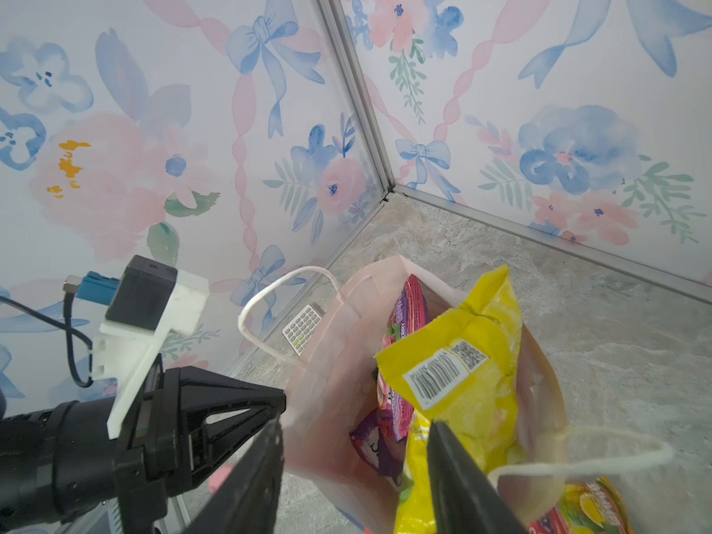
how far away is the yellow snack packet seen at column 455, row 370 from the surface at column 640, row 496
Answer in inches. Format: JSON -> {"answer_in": 14.4}
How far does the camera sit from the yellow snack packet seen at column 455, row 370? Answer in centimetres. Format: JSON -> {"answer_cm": 15.1}
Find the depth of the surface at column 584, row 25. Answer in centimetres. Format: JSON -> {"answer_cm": 33.1}
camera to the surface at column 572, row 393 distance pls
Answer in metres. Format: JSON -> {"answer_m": 0.396}
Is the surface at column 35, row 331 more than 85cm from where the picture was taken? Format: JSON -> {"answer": false}
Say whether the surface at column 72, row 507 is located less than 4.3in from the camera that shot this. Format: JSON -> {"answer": false}
